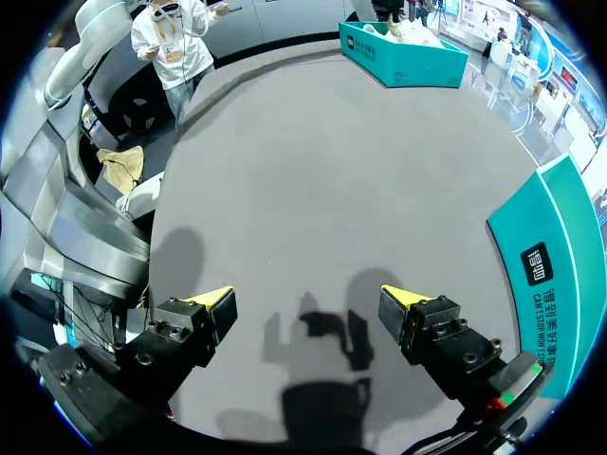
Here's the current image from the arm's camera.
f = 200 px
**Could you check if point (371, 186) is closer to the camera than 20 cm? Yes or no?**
No.

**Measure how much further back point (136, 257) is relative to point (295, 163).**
15.3 cm.

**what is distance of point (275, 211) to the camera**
30.5 cm.

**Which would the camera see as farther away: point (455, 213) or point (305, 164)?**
Point (305, 164).

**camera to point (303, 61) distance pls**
57.6 cm.

